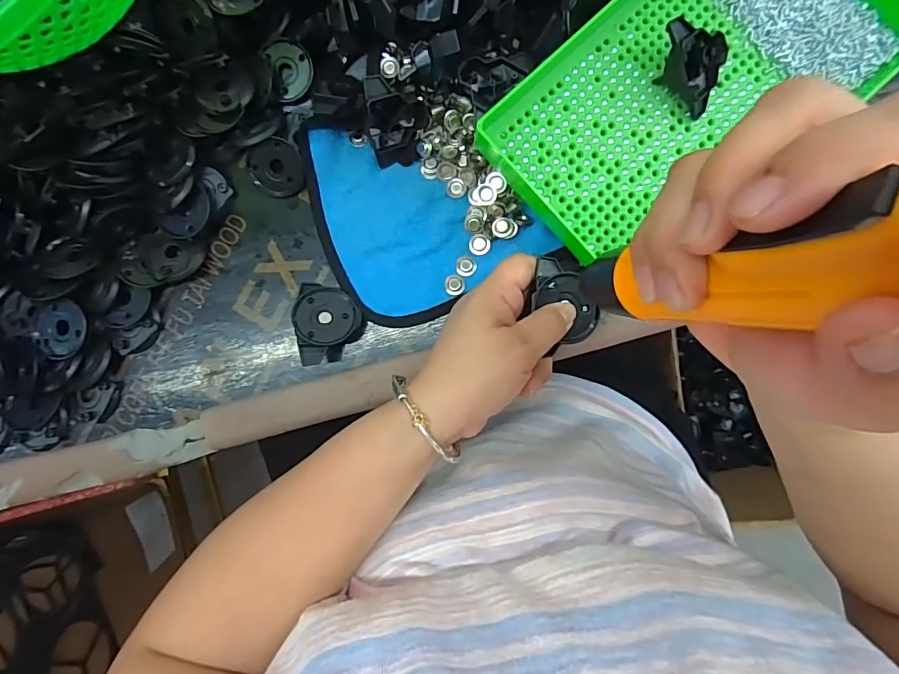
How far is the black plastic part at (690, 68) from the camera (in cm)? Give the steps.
Edges: (722, 33), (689, 116)
Physical size ≈ 5.5 cm
Size in pixels = √((722 - 689)² + (116 - 33)²) = 89 px
Focal length ≈ 480 px
Distance from the camera = focal length × physical size / size in pixels = 480 × 5.5 / 89 = 29.7 cm
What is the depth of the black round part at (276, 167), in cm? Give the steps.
Edges: (276, 137), (276, 198)
Physical size ≈ 4.4 cm
Size in pixels = 198 - 137 = 61 px
Distance from the camera = focal length × physical size / size in pixels = 480 × 4.4 / 61 = 34.6 cm
